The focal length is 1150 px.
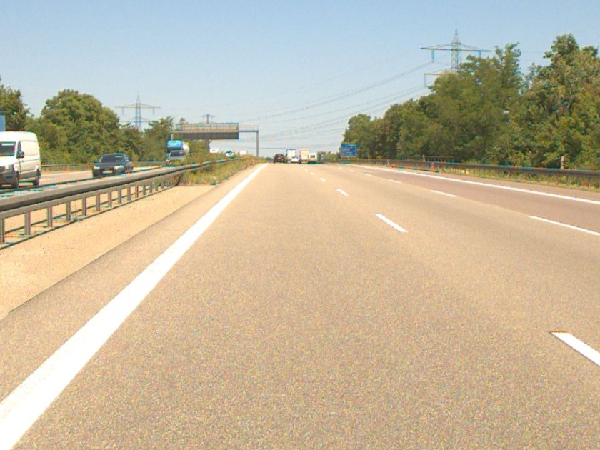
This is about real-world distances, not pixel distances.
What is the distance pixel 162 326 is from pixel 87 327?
2.07ft

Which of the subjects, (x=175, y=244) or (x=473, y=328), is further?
(x=175, y=244)

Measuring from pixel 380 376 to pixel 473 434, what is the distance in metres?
1.61

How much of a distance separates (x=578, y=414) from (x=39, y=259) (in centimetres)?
1062

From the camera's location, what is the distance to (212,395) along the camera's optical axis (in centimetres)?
732

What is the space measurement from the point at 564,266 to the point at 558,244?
3643 mm

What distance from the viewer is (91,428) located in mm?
6405

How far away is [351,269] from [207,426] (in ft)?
27.3

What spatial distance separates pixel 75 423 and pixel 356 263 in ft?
30.5

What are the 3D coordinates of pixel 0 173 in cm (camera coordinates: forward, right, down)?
(5287, -1367, -225)

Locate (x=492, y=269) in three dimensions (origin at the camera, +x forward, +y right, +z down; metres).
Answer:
(14.96, 2.49, 0.55)

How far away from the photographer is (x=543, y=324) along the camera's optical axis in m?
10.3

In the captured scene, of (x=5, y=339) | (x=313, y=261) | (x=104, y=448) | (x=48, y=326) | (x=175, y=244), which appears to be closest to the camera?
(x=104, y=448)

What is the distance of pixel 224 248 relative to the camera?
57.9 ft

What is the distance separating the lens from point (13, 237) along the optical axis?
66.4 feet

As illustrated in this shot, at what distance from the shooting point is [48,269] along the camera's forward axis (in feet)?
48.5

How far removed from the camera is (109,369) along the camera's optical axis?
8084 mm

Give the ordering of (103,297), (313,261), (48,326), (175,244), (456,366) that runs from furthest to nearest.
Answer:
1. (175,244)
2. (313,261)
3. (103,297)
4. (48,326)
5. (456,366)

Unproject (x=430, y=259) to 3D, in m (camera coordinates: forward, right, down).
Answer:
(16.17, 1.82, 0.46)

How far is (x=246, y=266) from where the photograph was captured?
15025 mm

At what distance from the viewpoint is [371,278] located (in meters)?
13.7

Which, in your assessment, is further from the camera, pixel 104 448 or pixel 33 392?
pixel 33 392

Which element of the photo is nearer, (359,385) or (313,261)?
(359,385)
